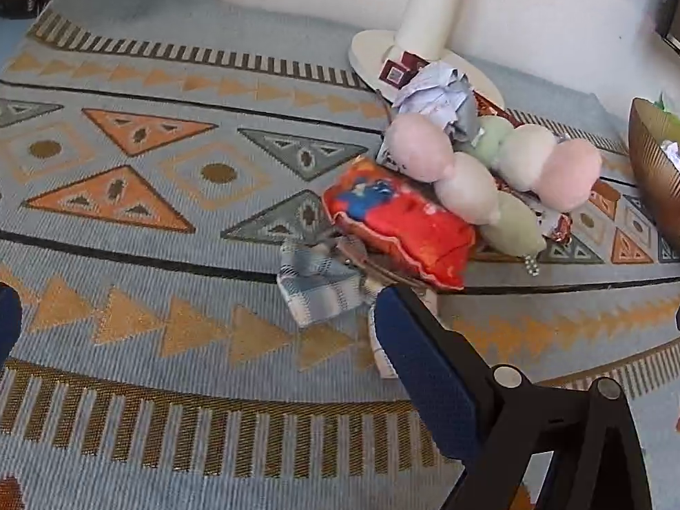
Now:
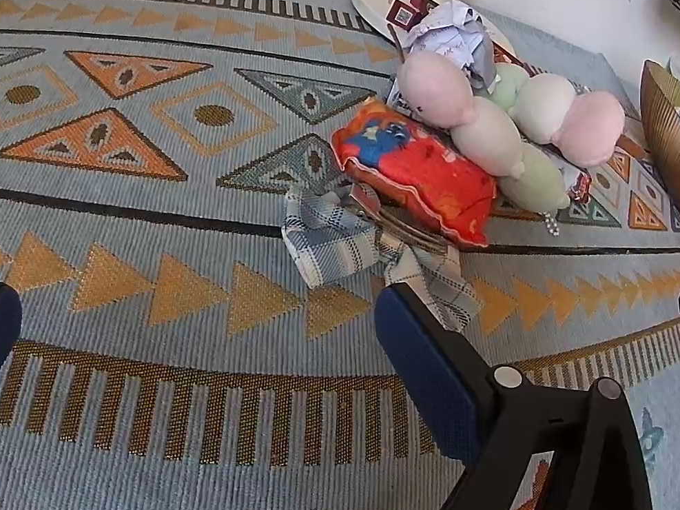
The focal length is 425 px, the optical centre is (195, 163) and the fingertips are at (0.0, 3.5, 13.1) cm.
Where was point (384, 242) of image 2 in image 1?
[367, 287]
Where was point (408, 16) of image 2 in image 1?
[399, 75]
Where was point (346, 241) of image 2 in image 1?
[333, 286]
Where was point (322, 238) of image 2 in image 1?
[312, 284]
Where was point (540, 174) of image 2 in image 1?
[517, 220]
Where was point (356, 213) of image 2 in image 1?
[343, 262]
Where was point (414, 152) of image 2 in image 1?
[397, 206]
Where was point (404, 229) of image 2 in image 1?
[386, 276]
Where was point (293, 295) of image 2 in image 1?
[286, 332]
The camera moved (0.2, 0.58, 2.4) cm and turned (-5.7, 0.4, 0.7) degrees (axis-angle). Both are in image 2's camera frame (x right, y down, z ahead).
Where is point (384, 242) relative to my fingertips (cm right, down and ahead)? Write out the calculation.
Match in image 1: (367, 287)
Lens distortion: too large to triangulate
Depth by eye ≈ 15.0 cm
Right of the camera ≈ 7.3 cm
Down from the camera ≈ 3.1 cm
Offset = (right, down, depth) − fingertips = (7.3, 3.1, 15.0) − (0.0, 3.5, 13.1) = (7.3, -0.4, 1.9) cm
Between the fingers? no
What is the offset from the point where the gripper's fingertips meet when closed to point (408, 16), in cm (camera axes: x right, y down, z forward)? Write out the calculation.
Match in image 1: (399, 75)
Lens distortion: too large to triangulate
Depth by eye ≈ 24.6 cm
Right of the camera ≈ 14.2 cm
Down from the camera ≈ -9.8 cm
Offset = (right, down, depth) − fingertips = (14.2, -9.8, 24.6) − (0.0, 3.5, 13.1) = (14.2, -13.3, 11.5) cm
Between the fingers? no
